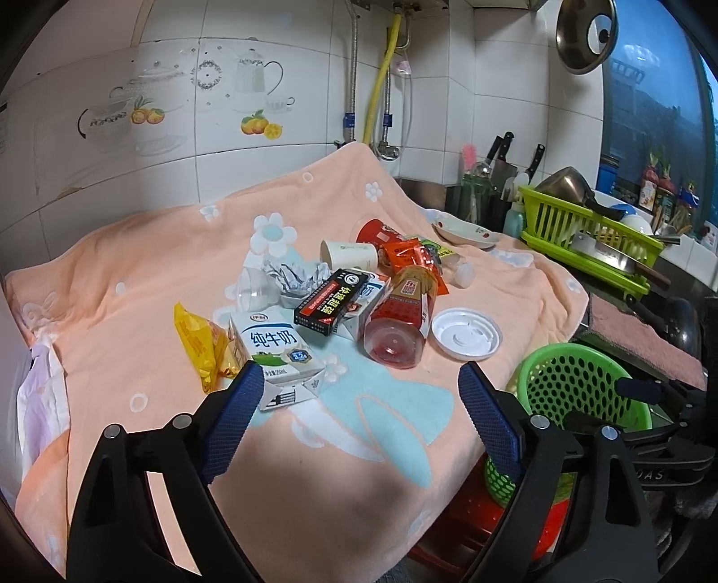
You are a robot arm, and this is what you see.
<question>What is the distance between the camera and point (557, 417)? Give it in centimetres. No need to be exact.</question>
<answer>41</answer>
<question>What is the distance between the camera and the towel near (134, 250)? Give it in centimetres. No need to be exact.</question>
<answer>35</answer>
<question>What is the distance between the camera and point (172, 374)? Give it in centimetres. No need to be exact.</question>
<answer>26</answer>
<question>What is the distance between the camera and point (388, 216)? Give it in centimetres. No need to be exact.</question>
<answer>60</answer>
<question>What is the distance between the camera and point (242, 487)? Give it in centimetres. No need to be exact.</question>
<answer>16</answer>
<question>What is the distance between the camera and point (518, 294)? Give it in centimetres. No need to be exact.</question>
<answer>42</answer>
